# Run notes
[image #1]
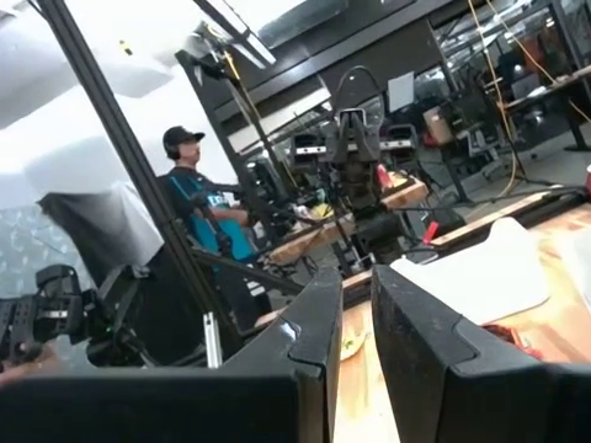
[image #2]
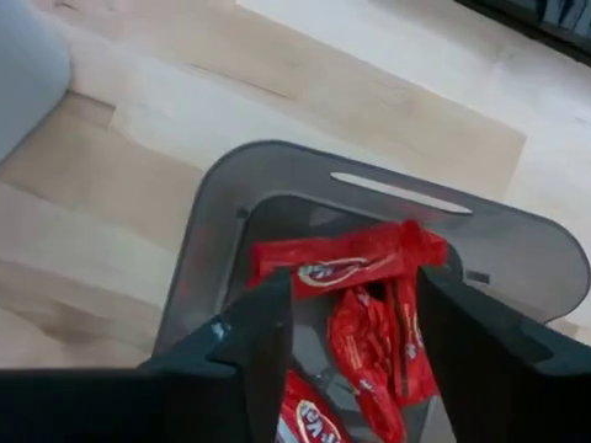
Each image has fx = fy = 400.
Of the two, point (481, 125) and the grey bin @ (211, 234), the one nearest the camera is the grey bin @ (211, 234).
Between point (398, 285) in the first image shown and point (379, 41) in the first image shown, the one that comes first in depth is point (398, 285) in the first image shown.
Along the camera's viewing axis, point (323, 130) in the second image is 21.3 cm out.
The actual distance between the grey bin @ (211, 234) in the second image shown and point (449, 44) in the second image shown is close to 16.8 cm.
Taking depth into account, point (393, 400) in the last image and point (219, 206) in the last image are 11.9 cm apart.
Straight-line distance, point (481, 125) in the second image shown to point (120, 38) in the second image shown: 19.7 cm.
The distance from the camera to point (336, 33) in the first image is 419.0 cm.
